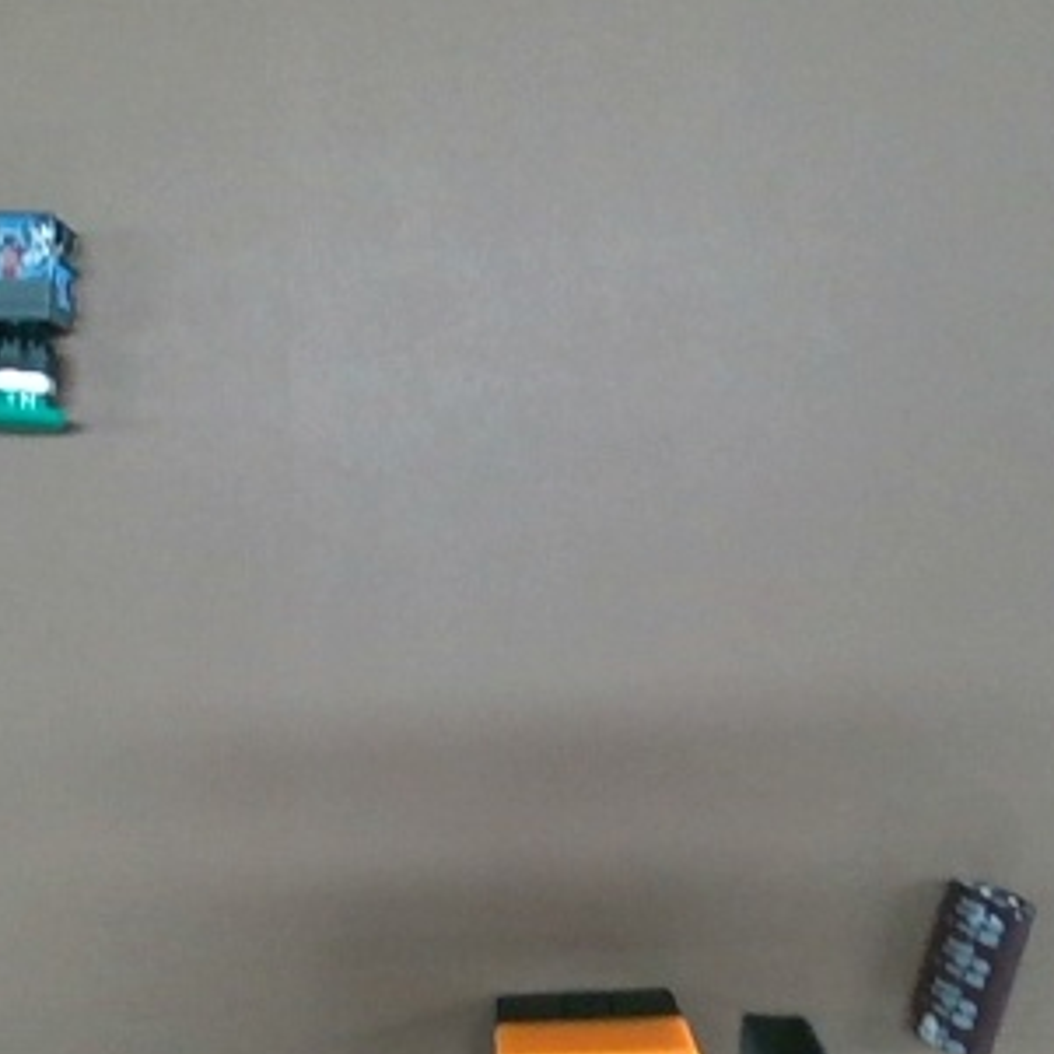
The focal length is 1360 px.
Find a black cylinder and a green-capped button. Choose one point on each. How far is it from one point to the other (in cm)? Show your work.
Black cylinder: pixel (975, 964), depth: about 50.5 cm
Green-capped button: pixel (19, 323), depth: about 50.2 cm
Difference in the image plane: about 42.9 cm
Depth difference = 50.5 - 50.2 = 0.3 cm
Straight-line distance = sqrt(difference in the image plane^2 + depth difference^2) = sqrt(42.9^2 + 0.3^2) = 42.9 cm
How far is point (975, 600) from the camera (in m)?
0.524
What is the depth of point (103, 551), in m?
0.531
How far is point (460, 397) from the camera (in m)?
0.524
